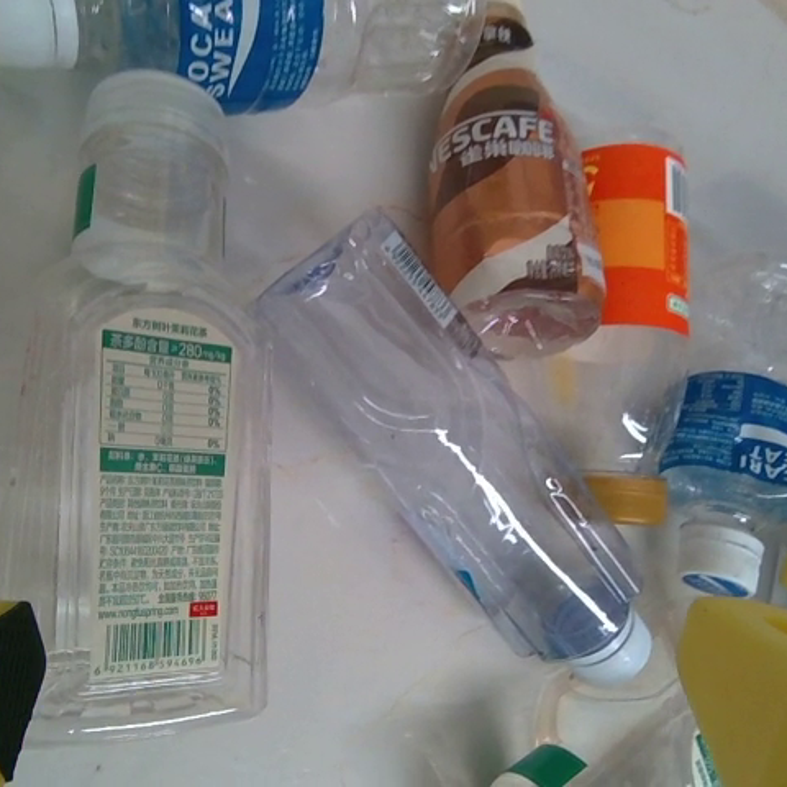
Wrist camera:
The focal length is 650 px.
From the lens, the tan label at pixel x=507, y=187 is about 8.6in away.
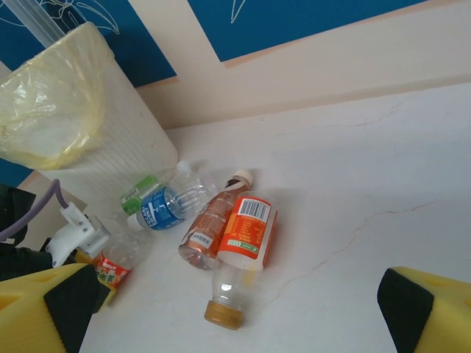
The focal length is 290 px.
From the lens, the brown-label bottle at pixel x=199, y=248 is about 13.9in away.
